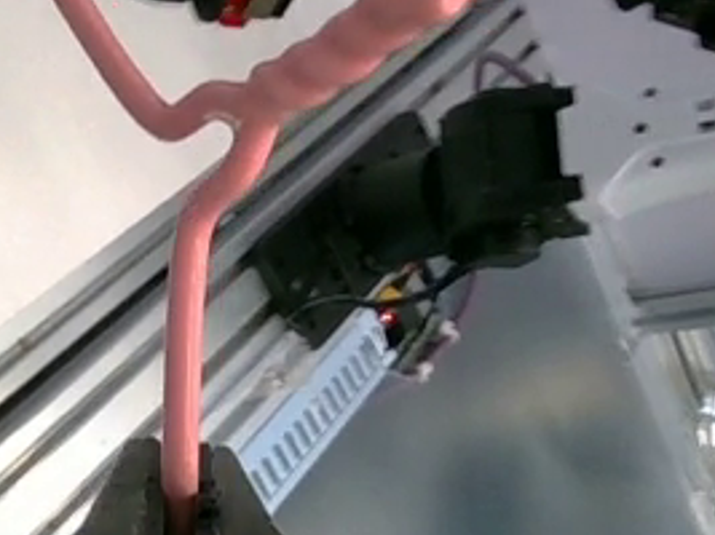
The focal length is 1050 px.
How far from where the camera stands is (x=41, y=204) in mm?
465

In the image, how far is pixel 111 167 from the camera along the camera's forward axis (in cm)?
50.2

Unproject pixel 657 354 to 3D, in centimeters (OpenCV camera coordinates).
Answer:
(26.1, 7.8, 96.8)

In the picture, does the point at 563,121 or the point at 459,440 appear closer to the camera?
the point at 563,121

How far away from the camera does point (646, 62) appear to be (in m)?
0.856

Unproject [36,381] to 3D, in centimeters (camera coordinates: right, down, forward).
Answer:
(-14.3, 5.0, 44.8)

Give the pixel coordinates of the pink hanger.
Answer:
(145,111)

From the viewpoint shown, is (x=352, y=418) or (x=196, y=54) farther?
(x=352, y=418)

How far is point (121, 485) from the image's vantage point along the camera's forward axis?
0.113 metres

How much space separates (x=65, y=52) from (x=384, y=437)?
0.975 feet

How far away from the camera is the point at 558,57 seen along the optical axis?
884mm

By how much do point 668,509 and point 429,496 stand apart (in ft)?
1.155

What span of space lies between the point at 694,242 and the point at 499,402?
26.1cm

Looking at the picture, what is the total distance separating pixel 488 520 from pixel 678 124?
30.6cm

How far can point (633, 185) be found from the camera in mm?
544

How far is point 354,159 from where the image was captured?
64.4 cm

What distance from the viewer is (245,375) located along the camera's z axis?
0.550 metres
